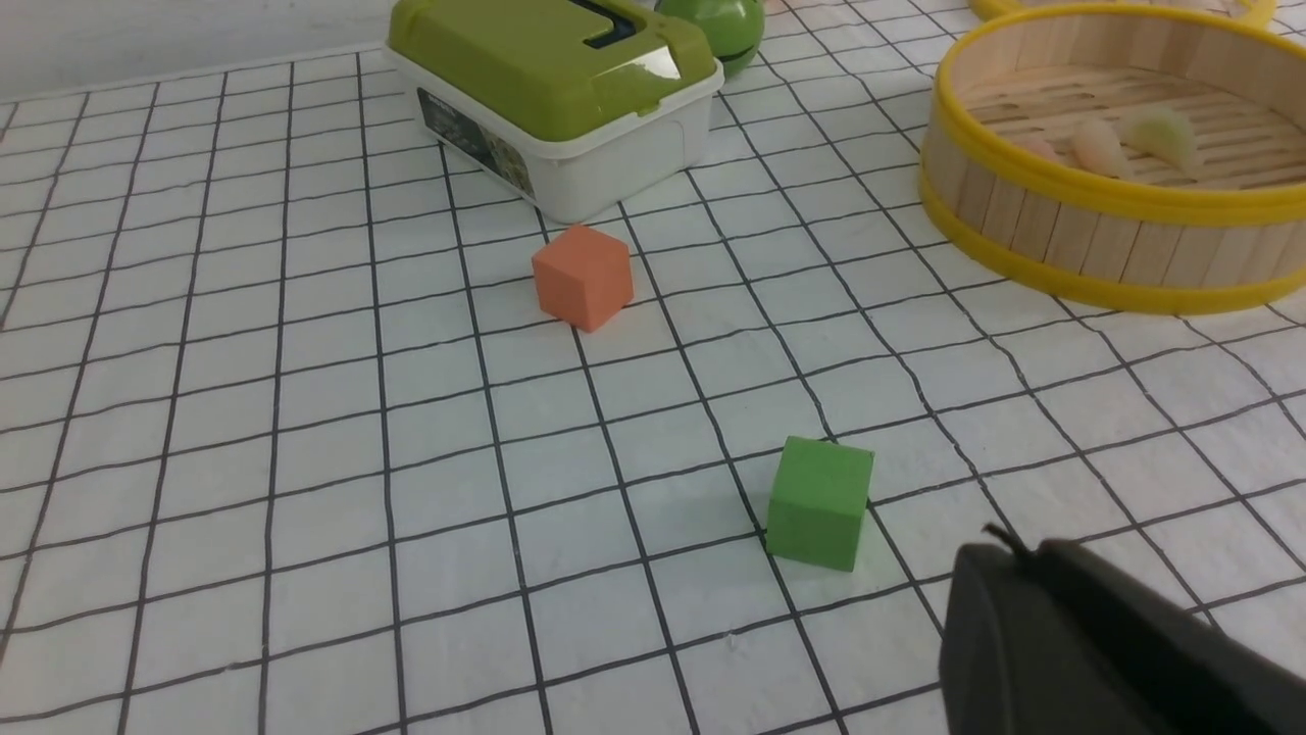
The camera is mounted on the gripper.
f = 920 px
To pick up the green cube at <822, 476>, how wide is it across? 3.4 cm
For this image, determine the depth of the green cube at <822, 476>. 34.7 cm
